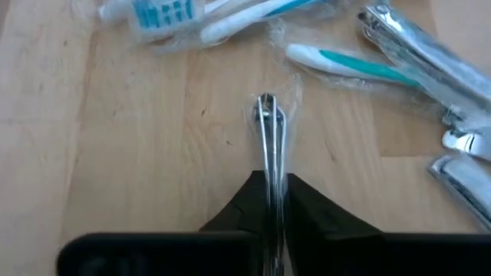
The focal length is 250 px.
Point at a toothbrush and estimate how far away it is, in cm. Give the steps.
Location: (326, 60)
Edges: (285, 50), (418, 83)
Size in the image = sqrt((418 - 285)**2 + (83 - 50)**2) = 137 px
True size ~ 6.7 cm
Depth = focal length * true size / size in the image = 250 * 6.7 / 137 = 12.2 cm
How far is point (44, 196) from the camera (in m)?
0.100
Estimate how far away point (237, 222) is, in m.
0.062
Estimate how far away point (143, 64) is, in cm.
12.1
